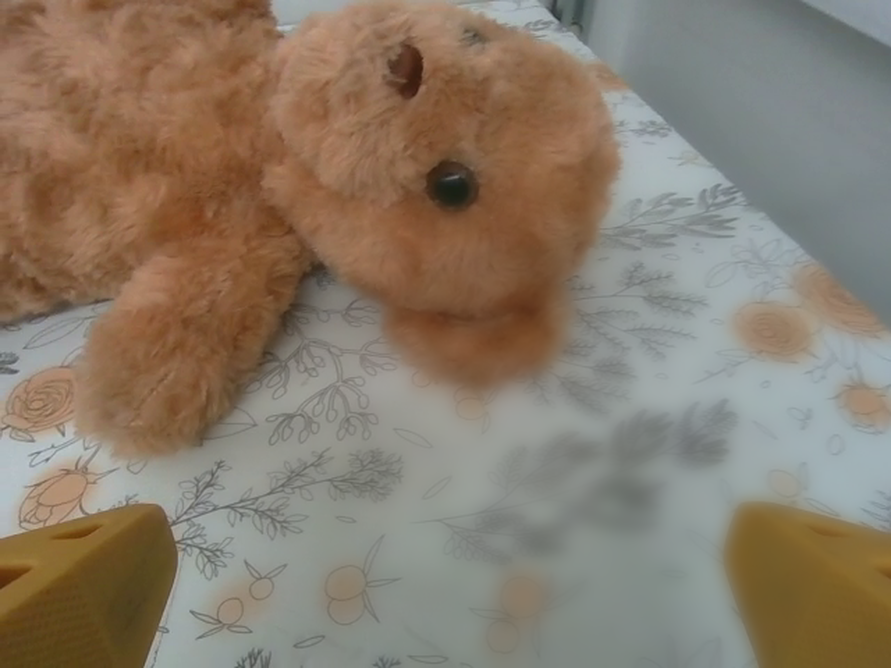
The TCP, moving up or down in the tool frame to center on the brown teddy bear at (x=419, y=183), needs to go 4 cm up.
